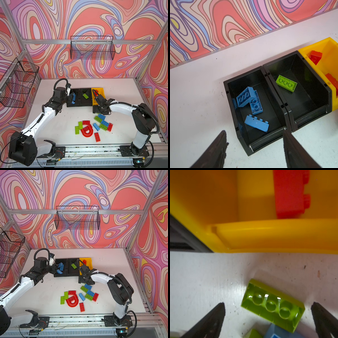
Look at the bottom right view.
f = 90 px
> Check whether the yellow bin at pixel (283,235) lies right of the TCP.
yes
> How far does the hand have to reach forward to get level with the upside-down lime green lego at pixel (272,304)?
Around 0.4 in to go.
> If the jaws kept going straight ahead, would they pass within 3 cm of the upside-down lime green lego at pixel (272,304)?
yes
